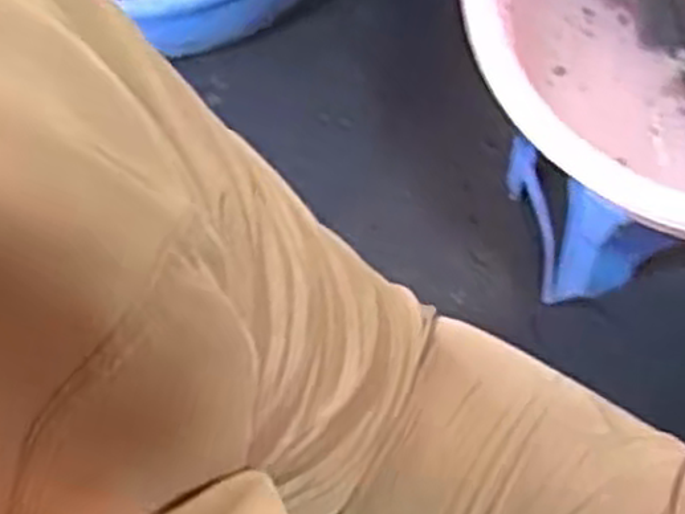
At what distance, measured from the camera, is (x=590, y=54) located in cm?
80.6

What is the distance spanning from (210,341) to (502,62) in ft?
1.817

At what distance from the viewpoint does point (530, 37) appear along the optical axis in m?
0.807

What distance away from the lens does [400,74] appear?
1.396m

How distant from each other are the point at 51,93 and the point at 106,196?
0.021m

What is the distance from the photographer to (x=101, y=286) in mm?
187

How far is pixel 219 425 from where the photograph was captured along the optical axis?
0.210 metres

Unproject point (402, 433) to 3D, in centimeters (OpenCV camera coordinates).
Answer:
(2.2, 6.3, 34.6)

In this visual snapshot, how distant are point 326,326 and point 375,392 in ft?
0.152

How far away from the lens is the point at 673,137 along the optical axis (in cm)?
77.5

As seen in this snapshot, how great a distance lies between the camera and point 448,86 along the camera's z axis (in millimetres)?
1367

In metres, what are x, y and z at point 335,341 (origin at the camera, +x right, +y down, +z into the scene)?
(-0.001, 0.026, 0.303)

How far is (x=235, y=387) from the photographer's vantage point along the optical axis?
0.215 metres

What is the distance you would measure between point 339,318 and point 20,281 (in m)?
0.141

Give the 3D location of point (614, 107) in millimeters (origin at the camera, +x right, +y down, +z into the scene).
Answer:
(222, -122, 782)

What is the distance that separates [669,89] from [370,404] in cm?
55.4

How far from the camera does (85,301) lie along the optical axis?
0.185m
